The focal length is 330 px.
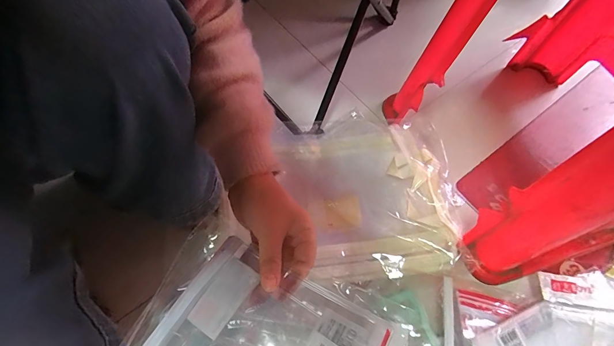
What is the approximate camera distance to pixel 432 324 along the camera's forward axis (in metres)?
0.463

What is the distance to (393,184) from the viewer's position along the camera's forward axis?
0.541 m

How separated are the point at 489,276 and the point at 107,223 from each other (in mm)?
591

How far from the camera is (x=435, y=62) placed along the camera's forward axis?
57.5 cm

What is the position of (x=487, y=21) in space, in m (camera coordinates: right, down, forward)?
(0.526, -0.441, 0.967)

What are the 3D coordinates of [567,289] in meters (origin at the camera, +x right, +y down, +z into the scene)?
(0.379, 0.170, 0.484)

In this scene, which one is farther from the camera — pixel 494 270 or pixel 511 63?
pixel 511 63

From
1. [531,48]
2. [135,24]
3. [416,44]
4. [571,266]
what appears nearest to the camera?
[135,24]

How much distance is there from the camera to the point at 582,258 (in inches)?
21.29

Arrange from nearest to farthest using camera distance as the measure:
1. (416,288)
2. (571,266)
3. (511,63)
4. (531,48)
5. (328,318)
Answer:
(328,318) < (416,288) < (571,266) < (531,48) < (511,63)

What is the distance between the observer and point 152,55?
213 millimetres

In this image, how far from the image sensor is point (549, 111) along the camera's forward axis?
2.212 ft

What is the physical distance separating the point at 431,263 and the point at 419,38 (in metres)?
0.644

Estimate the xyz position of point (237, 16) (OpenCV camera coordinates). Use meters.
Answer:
(-0.069, -0.155, 0.330)

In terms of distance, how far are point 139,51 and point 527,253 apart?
0.501 m

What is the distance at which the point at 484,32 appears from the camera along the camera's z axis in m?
0.982

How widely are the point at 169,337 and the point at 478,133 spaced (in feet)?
2.100

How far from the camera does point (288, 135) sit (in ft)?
1.967

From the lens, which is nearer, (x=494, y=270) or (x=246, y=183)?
(x=246, y=183)

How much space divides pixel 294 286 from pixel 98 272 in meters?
0.349

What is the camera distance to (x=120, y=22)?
0.193 metres

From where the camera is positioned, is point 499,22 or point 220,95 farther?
point 499,22

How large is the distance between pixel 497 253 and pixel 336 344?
34.3 cm
